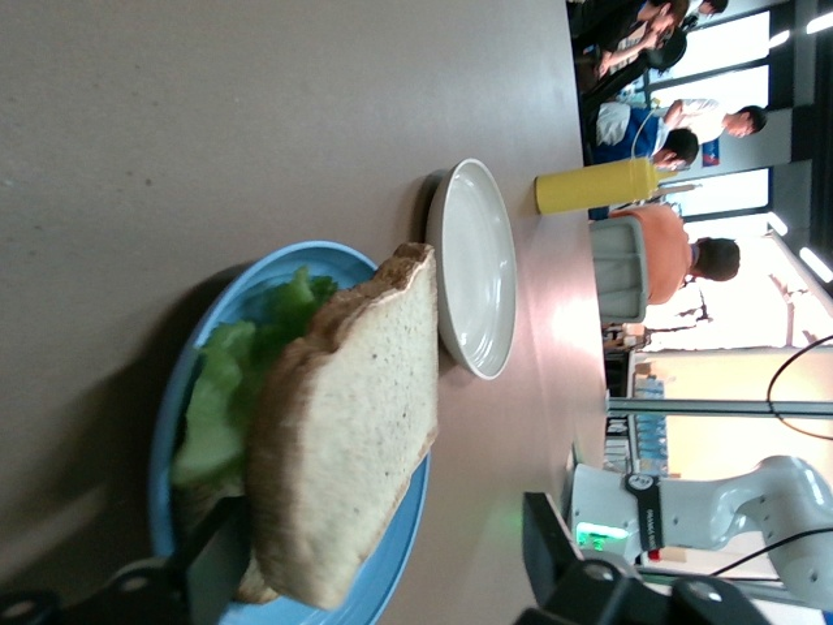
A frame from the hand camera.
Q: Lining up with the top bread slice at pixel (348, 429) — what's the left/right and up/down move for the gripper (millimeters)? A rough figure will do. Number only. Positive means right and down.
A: [-15, -23]
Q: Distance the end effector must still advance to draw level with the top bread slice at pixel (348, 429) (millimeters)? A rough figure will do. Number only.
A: 13
